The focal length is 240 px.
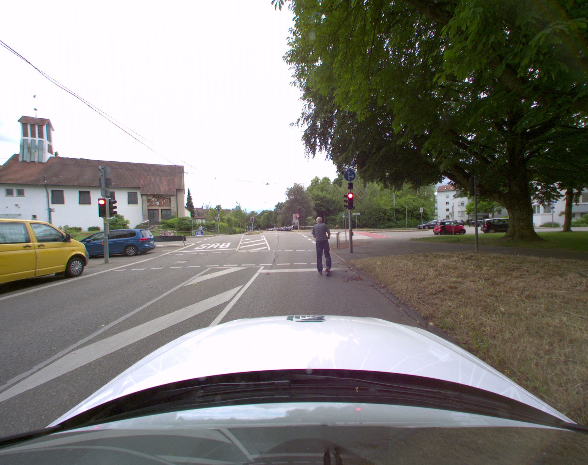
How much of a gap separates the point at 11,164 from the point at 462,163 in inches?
2414

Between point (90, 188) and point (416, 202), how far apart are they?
56.6 m

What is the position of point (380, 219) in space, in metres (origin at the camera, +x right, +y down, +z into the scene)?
(15.72, -2.37, 41.88)

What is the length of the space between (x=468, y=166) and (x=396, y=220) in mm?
29300

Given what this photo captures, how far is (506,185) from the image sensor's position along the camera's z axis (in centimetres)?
1302

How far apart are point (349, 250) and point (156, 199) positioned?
41401 mm

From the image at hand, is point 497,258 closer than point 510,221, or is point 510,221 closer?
point 497,258

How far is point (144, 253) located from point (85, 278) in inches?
309

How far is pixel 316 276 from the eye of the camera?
7.37m

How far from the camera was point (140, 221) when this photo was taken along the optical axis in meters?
43.6

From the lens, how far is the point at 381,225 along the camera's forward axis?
41560 millimetres

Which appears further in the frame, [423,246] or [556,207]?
[556,207]

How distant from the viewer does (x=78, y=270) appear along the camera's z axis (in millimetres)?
8482

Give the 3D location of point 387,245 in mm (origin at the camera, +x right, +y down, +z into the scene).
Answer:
(5923, 810, 14606)

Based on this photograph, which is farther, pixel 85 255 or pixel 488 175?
pixel 488 175

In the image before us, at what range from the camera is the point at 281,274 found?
7508mm

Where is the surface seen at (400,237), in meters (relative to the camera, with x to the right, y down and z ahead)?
(9.93, 0.49, 21.62)

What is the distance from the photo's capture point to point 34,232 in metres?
7.09

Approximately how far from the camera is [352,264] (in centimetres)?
837

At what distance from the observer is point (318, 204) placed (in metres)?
60.0

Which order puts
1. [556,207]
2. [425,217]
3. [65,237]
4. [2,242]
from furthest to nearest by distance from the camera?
[425,217]
[556,207]
[65,237]
[2,242]

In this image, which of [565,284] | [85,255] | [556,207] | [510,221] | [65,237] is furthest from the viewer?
[556,207]

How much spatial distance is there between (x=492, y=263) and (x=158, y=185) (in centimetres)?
4960
